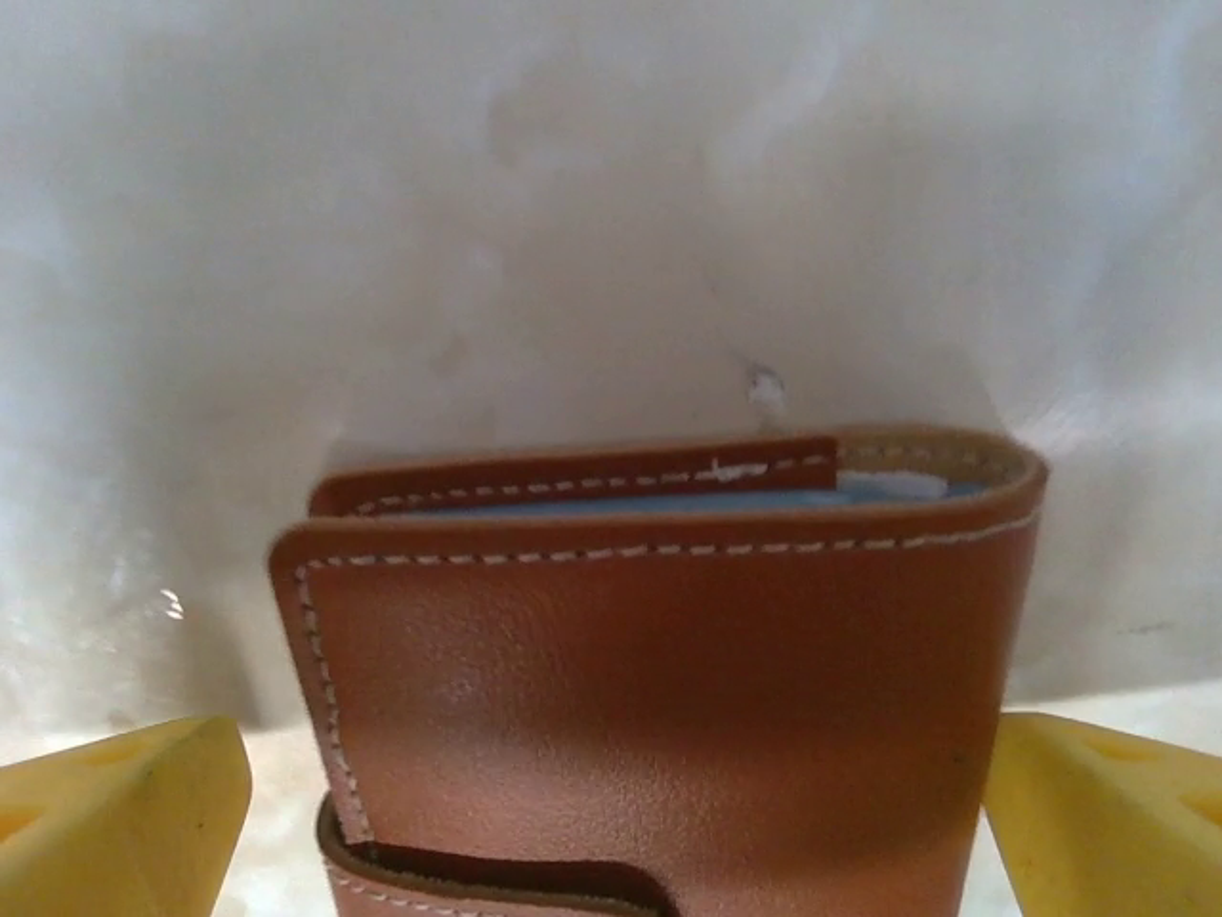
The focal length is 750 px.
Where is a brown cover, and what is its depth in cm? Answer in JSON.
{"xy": [728, 715], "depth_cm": 6.6}
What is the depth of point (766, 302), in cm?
7.6
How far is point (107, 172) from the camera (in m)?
0.069
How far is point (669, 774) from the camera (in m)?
0.068
